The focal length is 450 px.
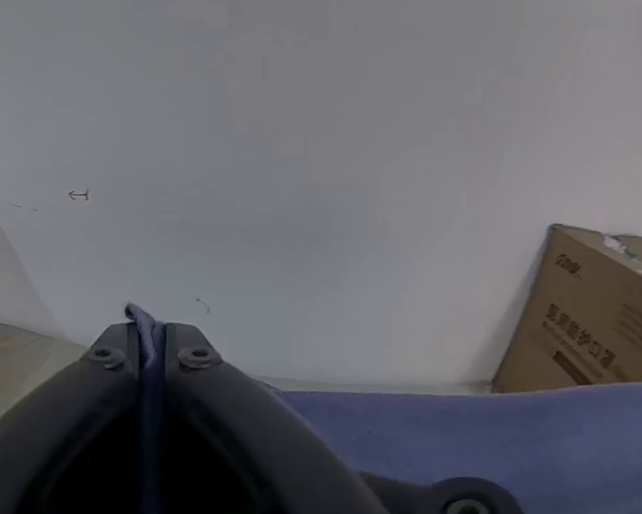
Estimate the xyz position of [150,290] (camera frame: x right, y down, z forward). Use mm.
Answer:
(-410, 93, 1062)

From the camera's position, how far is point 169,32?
2.784 feet

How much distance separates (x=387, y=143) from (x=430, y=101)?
15.1cm

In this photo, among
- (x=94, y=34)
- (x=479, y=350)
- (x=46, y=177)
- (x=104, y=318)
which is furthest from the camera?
(x=479, y=350)

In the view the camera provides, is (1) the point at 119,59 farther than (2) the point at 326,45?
No

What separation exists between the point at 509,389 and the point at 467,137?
0.740 metres

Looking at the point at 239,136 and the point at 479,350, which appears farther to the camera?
the point at 479,350

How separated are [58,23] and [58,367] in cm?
81.3

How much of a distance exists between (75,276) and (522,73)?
4.180 feet

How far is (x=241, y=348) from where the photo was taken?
1.176 meters

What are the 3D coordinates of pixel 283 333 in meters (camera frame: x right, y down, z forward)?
(-0.089, 0.200, 1.188)

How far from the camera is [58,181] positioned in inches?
35.77

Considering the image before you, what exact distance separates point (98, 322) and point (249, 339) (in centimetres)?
39.3

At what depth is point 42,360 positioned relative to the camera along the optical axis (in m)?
0.915

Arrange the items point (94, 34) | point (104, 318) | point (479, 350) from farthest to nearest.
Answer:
point (479, 350) → point (104, 318) → point (94, 34)

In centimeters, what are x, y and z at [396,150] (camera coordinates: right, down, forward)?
(18.9, -24.4, 108.3)

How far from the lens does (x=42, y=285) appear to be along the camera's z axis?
99.4 centimetres

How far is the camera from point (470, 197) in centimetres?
118.5

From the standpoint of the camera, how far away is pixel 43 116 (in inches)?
33.12

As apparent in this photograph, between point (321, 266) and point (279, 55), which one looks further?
point (321, 266)

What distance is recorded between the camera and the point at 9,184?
87.8 cm

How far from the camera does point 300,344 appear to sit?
3.974ft

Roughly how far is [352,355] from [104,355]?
47.39 inches
